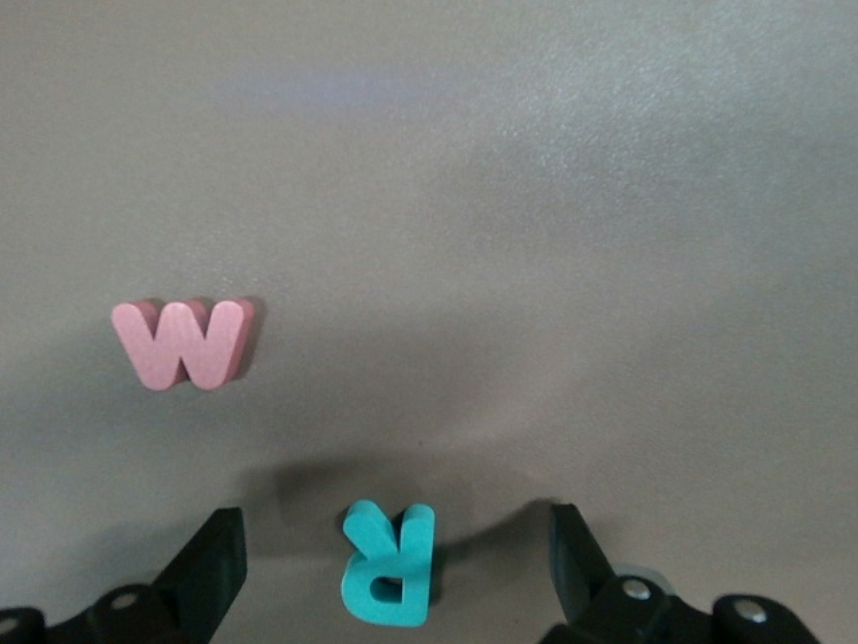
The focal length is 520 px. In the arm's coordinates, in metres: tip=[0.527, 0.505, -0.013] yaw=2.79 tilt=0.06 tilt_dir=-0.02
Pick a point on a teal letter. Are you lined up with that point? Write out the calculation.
Teal letter: at (389, 573)
Spot straight below the gripper: (397, 513)
Offset right in the picture ≈ 0.000 m
Offset up in the picture ≈ -0.009 m
Picture right, in the arm's axes = (cos(yaw), sin(yaw)) = (cos(2.79), sin(2.79)) = (-0.939, 0.344)
Picture up, in the arm's axes = (-sin(yaw), cos(yaw)) = (-0.344, -0.939)
Move = offset right × picture right + offset up × picture up = 0.000 × (-0.939, 0.344) + (-0.009) × (-0.344, -0.939) = (0.003, 0.008) m
Target = tip + move = (0.527, 0.505) + (0.003, 0.008) = (0.530, 0.513) m
Length of the move = √(0.003² + 0.008²) = 0.009 m
Lined up (within 0.02 m)? 0.009 < 0.02, so yes
